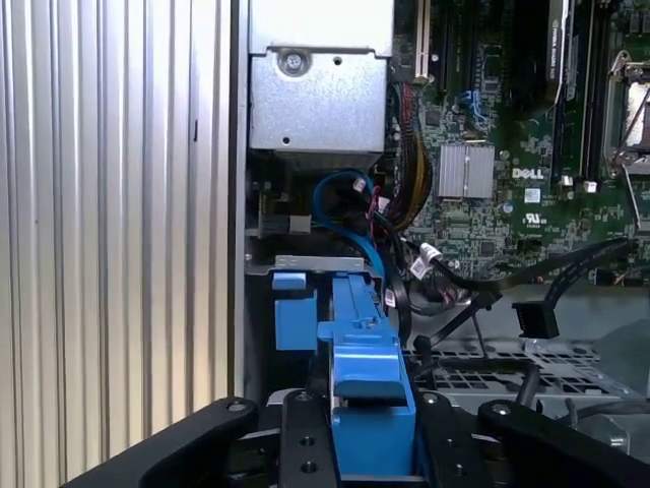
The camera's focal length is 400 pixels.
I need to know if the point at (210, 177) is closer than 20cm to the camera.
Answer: No
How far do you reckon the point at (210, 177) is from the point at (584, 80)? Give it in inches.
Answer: 12.2in
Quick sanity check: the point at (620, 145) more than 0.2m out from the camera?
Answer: Yes
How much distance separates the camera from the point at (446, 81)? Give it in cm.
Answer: 31.8cm
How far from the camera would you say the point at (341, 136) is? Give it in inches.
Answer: 7.3in
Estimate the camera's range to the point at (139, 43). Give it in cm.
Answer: 34.1cm
